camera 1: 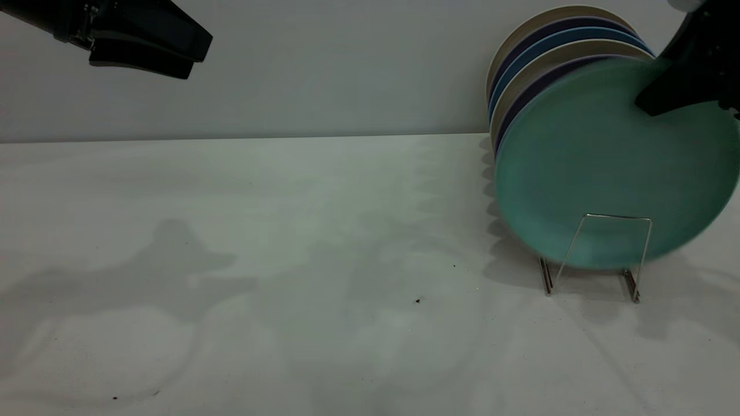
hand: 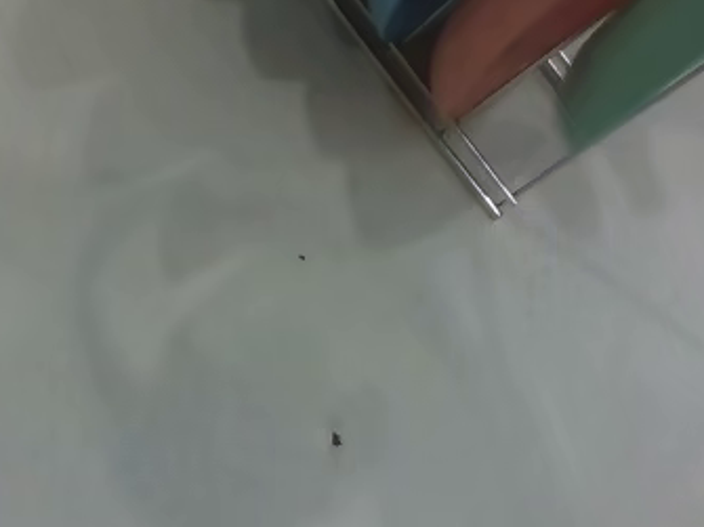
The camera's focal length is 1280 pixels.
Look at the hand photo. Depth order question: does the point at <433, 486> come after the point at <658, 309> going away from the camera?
no
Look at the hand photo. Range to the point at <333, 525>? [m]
I'd estimate 0.416 meters.
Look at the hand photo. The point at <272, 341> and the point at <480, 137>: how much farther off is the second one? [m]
Approximately 0.111 meters.
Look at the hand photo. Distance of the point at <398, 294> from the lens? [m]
It's 0.477 meters away.
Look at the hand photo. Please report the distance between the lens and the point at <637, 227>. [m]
It's about 0.581 meters away.
